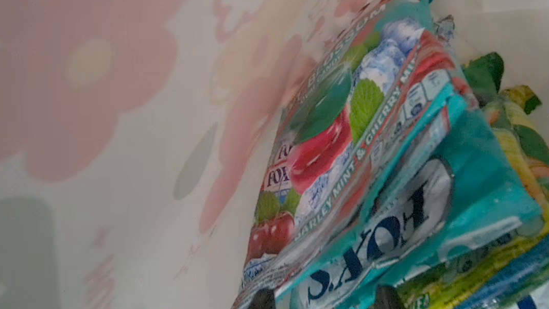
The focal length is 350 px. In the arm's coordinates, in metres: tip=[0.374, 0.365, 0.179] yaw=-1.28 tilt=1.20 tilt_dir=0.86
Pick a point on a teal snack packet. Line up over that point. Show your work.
Teal snack packet: at (408, 220)
Spot straight below the gripper: (438, 300)
Offset right in the image ≈ 0.003 m
Offset up in the image ≈ 0.023 m
Image right, in the arm's axes = (cos(yaw), sin(yaw)) = (cos(-1.28), sin(-1.28)) = (0.287, -0.958)
Image up, in the arm's axes = (-sin(yaw), cos(yaw)) = (0.958, 0.287)
Move = offset right * image right + offset up * image up = 0.003 * (0.287, -0.958) + 0.023 * (0.958, 0.287) = (0.023, 0.004) m
Goal = tip + move = (0.374, 0.365) + (0.023, 0.004) = (0.397, 0.369) m
Distance to move = sqrt(0.023^2 + 0.004^2) = 0.023 m
Lined up already (within 0.02 m)? 0.023 >= 0.02, so no
